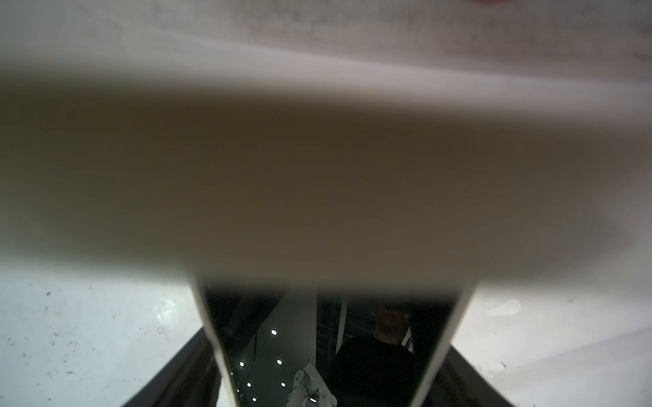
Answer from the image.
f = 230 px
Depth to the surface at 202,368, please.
0.068 m or so.
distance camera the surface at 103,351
I'd estimate 0.125 m.
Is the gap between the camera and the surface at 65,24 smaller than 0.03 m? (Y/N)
N.
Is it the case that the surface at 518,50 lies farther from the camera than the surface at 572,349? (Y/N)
N.
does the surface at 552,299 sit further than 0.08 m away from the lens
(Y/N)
Y.
